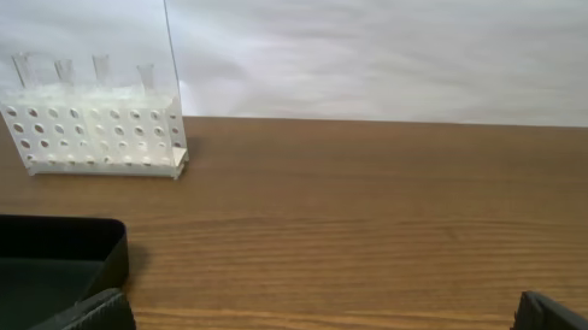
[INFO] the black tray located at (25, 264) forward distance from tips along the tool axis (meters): 0.162
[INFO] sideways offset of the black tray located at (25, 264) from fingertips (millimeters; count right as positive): -269
